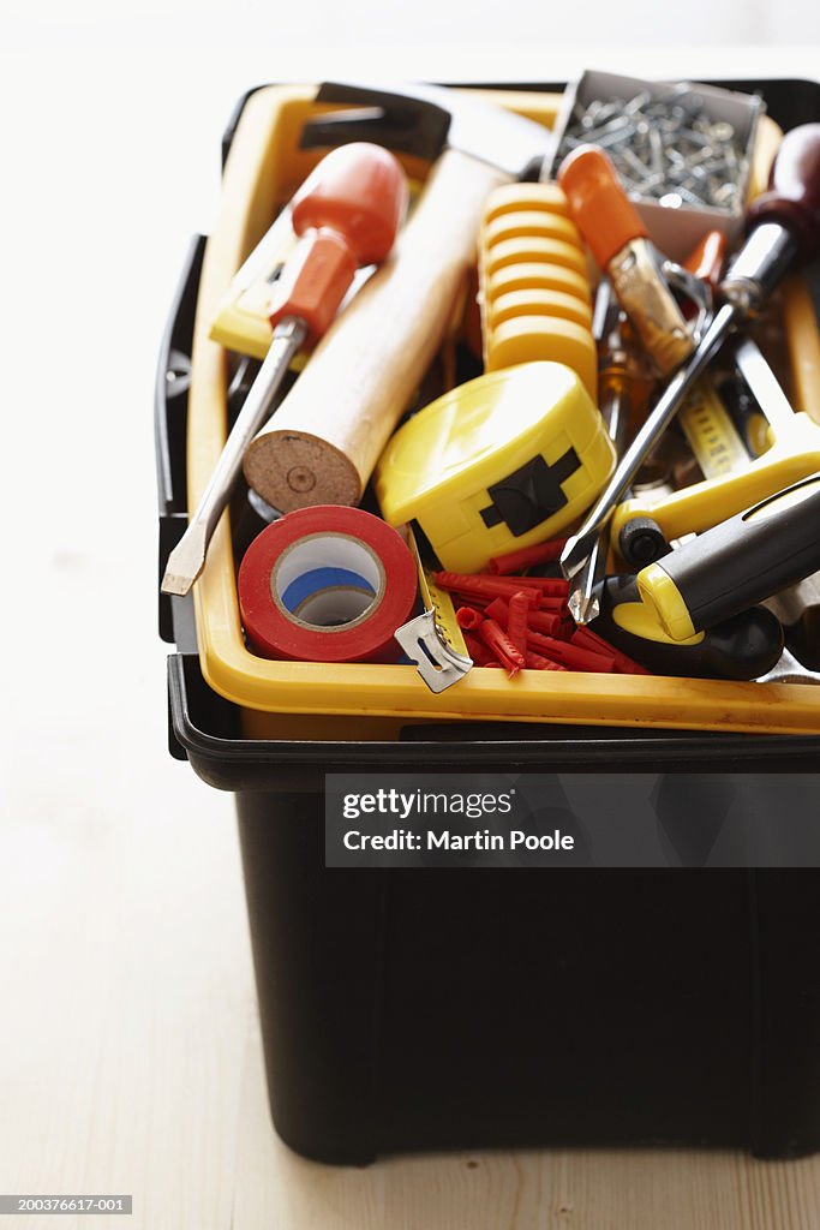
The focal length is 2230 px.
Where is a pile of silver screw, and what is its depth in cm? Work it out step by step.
Location: (665, 148)
Edge pixels: (572, 113), (747, 177)
Span in pixels = √((747 - 572)² + (177 - 113)²) = 186 px
Real span ≈ 8.0 cm
Depth = focal length × real span / span in pixels = 2230 × 8.0 / 186 = 95.9 cm
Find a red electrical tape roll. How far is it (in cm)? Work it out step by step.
Location: (327, 586)
Edge pixels: (240, 599), (416, 574)
Span in pixels = √((416 - 240)² + (599 - 574)²) = 178 px
Real span ≈ 6.1 cm
Depth = focal length × real span / span in pixels = 2230 × 6.1 / 178 = 76.4 cm
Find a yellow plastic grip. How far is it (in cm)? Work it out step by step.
Location: (665, 602)
Edge pixels: (646, 568), (687, 638)
Span in pixels = √((687 - 646)² + (638 - 568)²) = 81 px
Real span ≈ 2.7 cm
Depth = focal length × real span / span in pixels = 2230 × 2.7 / 81 = 74.3 cm
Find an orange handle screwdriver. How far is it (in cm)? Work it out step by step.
Location: (303, 308)
Edge pixels: (169, 592), (376, 145)
Span in pixels = √((376 - 169)² + (592 - 145)²) = 493 px
Real span ≈ 19.1 cm
Depth = focal length × real span / span in pixels = 2230 × 19.1 / 493 = 86.4 cm
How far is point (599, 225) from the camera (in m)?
0.878
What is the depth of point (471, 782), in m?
0.767
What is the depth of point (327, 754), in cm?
74.1
